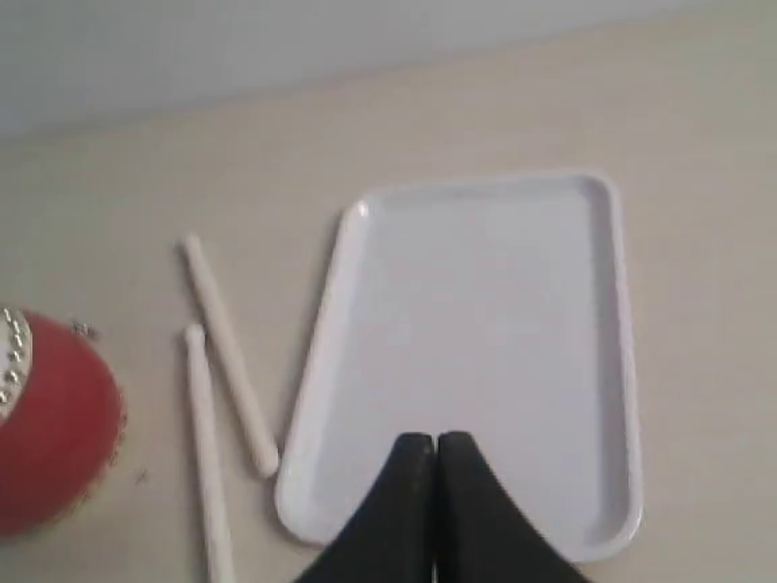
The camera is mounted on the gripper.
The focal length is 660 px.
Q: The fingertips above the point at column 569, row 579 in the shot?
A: Yes.
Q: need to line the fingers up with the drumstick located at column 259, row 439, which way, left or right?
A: To bring the tool in line with the drumstick located at column 259, row 439, nudge it left.
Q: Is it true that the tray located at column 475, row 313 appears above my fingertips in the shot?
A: Yes.
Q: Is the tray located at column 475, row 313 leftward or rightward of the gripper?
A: To reach the tray located at column 475, row 313, the hand has to go right.
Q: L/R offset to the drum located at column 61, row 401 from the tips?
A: The lateral shift required before the jaws line up with the drum located at column 61, row 401 is 0.203 metres to the left.
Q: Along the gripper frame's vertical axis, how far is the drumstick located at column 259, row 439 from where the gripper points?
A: The up/down offset of the drumstick located at column 259, row 439 from the tool axis, in the gripper's own frame, is 0.156 metres down.
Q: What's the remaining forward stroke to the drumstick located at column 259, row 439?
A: Counting only the direction the gripper points, the drumstick located at column 259, row 439 is ahead of the jaw tips by 0.262 metres.
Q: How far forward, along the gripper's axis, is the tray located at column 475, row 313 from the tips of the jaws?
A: The fingertips would draw even with the tray located at column 475, row 313 after a forward move of 0.298 metres.
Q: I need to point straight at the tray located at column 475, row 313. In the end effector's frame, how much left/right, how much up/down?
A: In the gripper's own frame, pointing the fingers straight at the tray located at column 475, row 313 calls for a shift of 0.032 metres to the right and 0.086 metres down.
